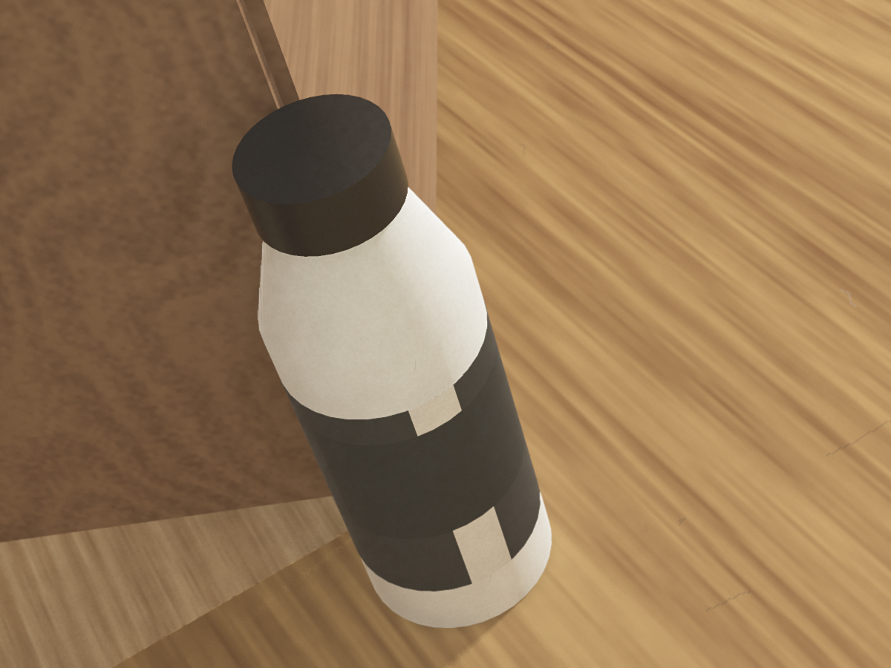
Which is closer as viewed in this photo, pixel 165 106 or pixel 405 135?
pixel 165 106

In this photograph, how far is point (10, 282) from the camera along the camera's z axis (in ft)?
1.136

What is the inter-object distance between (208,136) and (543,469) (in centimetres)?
12.5

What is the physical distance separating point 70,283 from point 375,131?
0.300 ft

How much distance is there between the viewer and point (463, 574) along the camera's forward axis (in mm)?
351

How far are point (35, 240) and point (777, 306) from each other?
0.611 feet

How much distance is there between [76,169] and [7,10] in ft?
0.128

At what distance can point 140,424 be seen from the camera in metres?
0.380

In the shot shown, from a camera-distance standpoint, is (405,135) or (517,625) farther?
(405,135)

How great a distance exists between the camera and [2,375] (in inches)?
14.48

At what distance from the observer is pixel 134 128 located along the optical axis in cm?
31.5

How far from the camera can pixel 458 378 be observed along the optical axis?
315mm

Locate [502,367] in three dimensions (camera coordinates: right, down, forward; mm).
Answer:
(12, 7, 335)

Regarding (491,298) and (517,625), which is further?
(491,298)

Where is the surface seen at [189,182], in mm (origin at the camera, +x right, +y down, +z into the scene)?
(-52, -31, 325)

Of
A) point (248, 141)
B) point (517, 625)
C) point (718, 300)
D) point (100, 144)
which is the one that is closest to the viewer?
point (248, 141)

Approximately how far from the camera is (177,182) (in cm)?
32.5

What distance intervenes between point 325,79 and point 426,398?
7.7 cm

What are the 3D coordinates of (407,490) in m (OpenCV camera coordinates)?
(-0.008, 0.032, 0.329)

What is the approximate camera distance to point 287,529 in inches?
15.59

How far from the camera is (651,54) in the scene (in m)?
0.492

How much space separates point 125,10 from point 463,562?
0.136m

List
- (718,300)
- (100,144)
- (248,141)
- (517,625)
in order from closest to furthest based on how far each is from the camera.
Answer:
(248,141) → (100,144) → (517,625) → (718,300)
